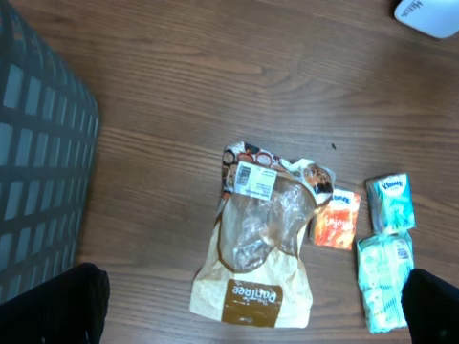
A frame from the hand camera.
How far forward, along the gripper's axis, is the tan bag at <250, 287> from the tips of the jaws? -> Approx. 20.5 cm.
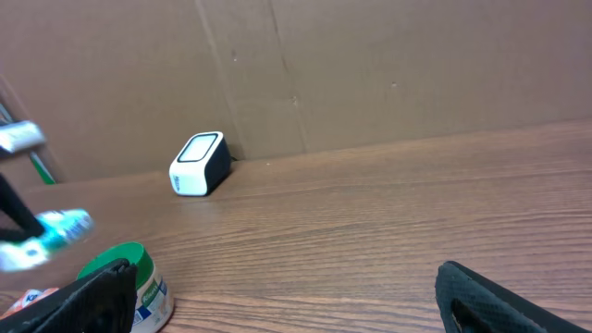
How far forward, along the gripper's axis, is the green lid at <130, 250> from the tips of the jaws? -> Approx. 17.7 cm.
